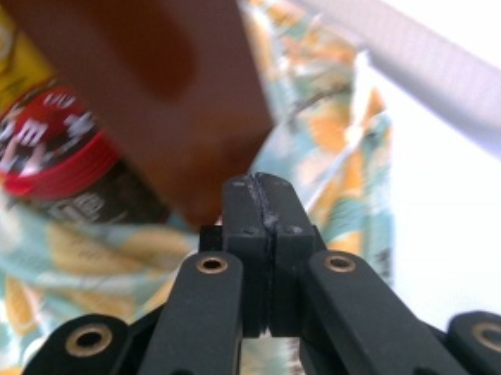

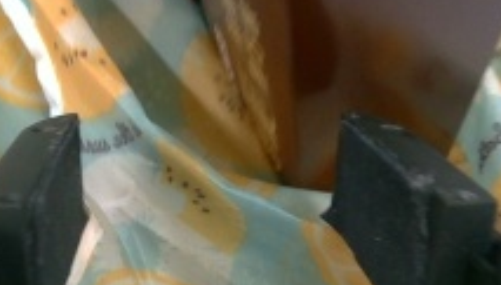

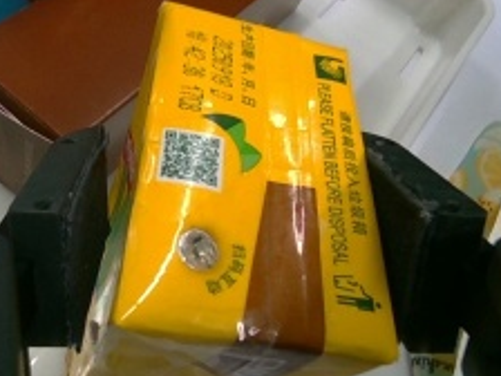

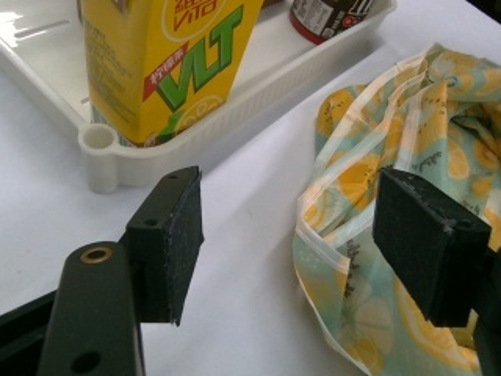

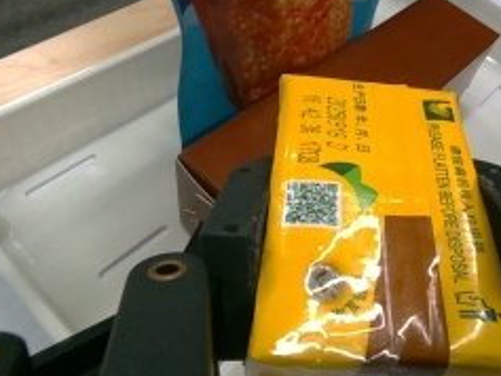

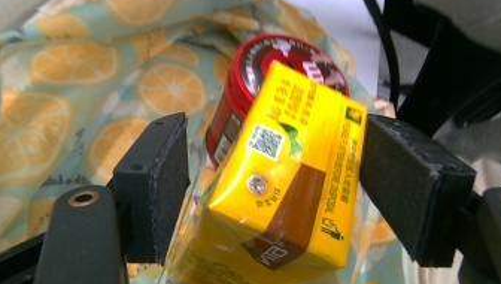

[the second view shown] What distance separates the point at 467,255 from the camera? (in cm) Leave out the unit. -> 7.9
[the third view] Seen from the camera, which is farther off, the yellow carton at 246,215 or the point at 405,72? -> point at 405,72
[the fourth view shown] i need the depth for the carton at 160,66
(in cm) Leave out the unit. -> 13.5
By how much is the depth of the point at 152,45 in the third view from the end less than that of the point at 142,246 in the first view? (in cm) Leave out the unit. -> 4.8
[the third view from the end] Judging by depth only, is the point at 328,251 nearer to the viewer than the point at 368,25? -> yes
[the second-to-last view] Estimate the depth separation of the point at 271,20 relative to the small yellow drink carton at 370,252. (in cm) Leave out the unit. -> 10.4
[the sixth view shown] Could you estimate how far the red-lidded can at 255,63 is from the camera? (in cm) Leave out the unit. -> 16.4
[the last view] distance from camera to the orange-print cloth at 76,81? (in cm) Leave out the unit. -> 15.9
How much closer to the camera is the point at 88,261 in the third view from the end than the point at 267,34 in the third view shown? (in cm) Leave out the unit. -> 2.4
